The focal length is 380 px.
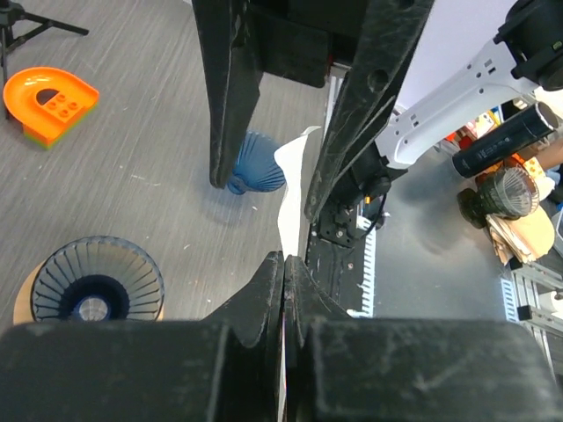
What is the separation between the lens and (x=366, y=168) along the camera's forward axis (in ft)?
1.844

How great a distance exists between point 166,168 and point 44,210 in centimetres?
16.0

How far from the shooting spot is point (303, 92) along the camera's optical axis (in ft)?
2.446

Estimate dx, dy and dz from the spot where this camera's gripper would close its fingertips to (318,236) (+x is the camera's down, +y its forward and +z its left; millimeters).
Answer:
(22, 462, -59)

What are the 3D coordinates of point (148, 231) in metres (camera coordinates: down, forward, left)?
(0.027, 0.489, 0.170)

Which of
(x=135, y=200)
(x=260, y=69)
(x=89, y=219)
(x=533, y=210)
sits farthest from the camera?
(x=533, y=210)

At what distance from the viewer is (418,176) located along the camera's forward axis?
806 millimetres

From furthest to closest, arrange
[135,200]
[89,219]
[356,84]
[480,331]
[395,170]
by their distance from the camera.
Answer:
[395,170] > [135,200] > [89,219] > [356,84] > [480,331]

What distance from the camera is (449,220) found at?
2.604ft

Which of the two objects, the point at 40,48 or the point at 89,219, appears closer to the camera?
the point at 89,219

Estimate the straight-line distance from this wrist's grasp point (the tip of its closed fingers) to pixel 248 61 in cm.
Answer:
10.4

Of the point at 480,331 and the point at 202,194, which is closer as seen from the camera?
the point at 480,331

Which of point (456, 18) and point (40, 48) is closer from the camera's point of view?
point (40, 48)

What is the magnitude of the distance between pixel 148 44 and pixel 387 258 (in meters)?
0.536

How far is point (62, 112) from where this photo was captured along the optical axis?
1.535 feet

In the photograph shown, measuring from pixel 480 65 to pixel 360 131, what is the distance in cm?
33.3

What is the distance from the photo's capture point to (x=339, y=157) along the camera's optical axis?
0.179 metres

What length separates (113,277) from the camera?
35.5 centimetres

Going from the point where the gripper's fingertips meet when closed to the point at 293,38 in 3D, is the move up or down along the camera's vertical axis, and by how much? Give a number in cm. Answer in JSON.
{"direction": "up", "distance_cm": 10.5}

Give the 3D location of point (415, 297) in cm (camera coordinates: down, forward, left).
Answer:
(15.2, 65.9, -23.5)

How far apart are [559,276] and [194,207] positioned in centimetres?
86.1

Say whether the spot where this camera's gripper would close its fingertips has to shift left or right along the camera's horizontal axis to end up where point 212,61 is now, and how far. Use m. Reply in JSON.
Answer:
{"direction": "left", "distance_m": 0.032}

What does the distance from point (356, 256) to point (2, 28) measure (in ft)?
1.871

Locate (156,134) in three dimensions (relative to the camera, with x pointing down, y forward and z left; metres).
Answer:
(-0.111, 0.553, 0.181)

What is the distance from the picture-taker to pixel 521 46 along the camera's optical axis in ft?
1.296

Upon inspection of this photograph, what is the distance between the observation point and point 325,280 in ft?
1.912

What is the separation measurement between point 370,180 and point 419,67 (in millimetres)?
354
